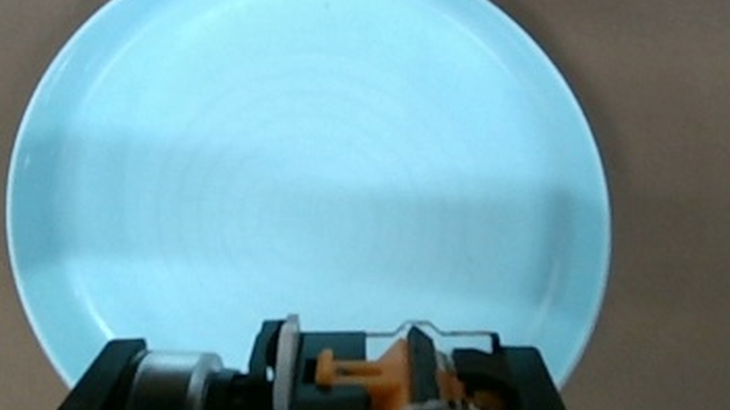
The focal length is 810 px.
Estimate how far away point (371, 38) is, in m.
0.244
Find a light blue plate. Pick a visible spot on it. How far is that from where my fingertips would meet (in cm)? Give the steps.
Where the fingertips would meet: pixel (322, 403), depth ~ 16.4 cm
Light blue plate: pixel (308, 130), depth ~ 25.3 cm
Forward = object depth - fingertip depth = 25.3 - 16.4 = 8.9 cm
Right of the fingertips ~ -1.0 cm
Down from the fingertips ~ -5.2 cm
Straight-line distance = sqrt(forward**2 + right**2 + down**2) = sqrt(8.9**2 + (-1.0)**2 + (-5.2)**2) = 10.4 cm
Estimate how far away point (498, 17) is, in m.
0.231
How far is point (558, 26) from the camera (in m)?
0.249
